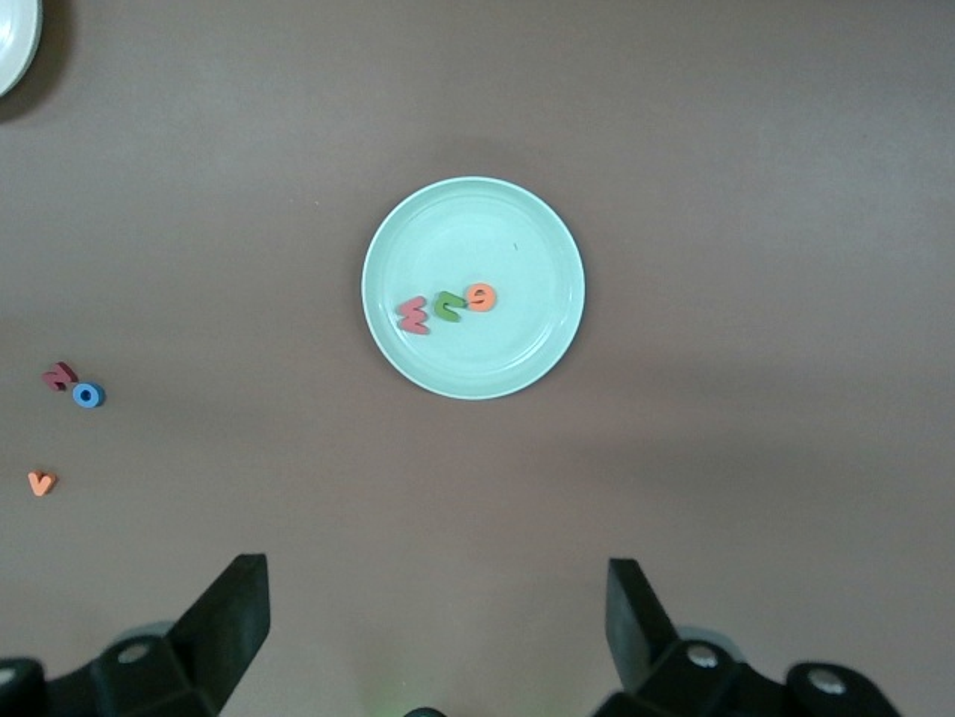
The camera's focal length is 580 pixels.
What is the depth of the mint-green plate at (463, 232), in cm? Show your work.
Physical size ~ 19.9 cm
Edges: (438, 182), (508, 393)
Size in pixels = sqrt((508 - 438)**2 + (393 - 182)**2) = 222 px
Depth = focal length * physical size / size in pixels = 580 * 19.9 / 222 = 52.0 cm
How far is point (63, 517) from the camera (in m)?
0.601
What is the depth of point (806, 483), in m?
0.578
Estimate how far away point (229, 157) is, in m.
0.516
